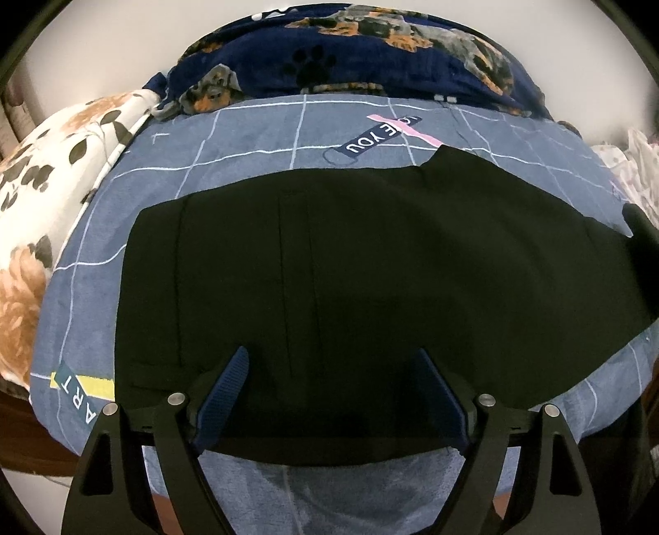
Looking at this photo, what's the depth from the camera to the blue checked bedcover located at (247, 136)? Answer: 26.1 centimetres
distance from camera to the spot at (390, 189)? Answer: 16.6 centimetres
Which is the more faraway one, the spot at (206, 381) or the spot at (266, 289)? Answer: The spot at (266, 289)
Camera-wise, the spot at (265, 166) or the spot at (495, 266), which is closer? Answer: The spot at (495, 266)
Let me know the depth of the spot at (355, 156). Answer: 23.5 centimetres
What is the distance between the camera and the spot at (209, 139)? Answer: 26.5 centimetres
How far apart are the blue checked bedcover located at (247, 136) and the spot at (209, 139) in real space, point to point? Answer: 5.6 centimetres
